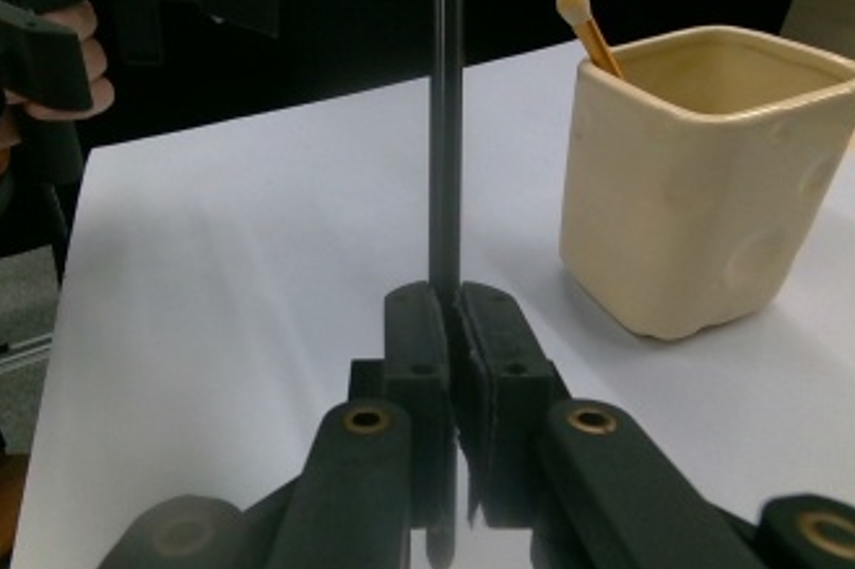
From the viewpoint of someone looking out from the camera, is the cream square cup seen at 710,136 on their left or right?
Right

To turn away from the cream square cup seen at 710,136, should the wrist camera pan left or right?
Left

